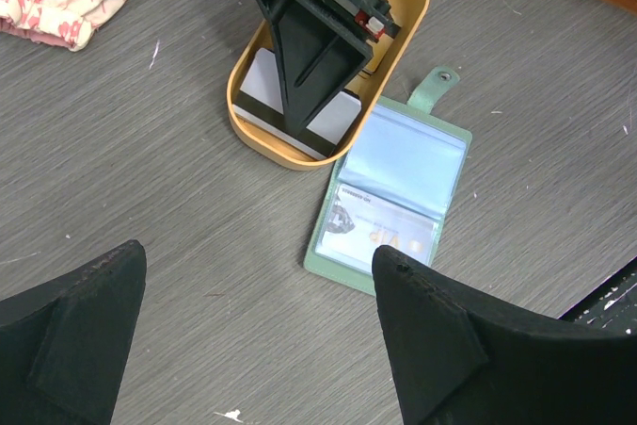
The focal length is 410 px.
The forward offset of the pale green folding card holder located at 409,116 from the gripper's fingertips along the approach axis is nineteen centimetres.
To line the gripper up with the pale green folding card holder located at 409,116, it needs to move twelve centimetres to the right.
